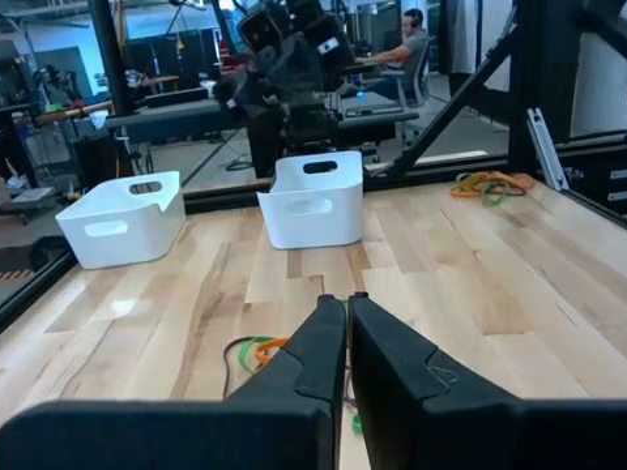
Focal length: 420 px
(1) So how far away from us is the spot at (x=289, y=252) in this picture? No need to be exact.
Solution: Roughly 22 in from the viewpoint.
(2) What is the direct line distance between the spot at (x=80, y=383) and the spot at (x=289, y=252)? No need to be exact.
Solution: I'd say 11 in.
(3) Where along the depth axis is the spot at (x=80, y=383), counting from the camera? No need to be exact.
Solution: The spot at (x=80, y=383) sits about 14 in away.
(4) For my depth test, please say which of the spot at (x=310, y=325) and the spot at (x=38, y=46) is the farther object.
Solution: The spot at (x=38, y=46) is further.
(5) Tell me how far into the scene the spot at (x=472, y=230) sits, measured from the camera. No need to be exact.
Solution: The camera is 22 in from the spot at (x=472, y=230).
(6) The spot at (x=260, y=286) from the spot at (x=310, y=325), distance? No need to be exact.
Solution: approx 16 in
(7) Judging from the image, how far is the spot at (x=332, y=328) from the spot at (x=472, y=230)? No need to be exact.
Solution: I'd say 20 in.
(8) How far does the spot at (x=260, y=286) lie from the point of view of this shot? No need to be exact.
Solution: About 19 in.
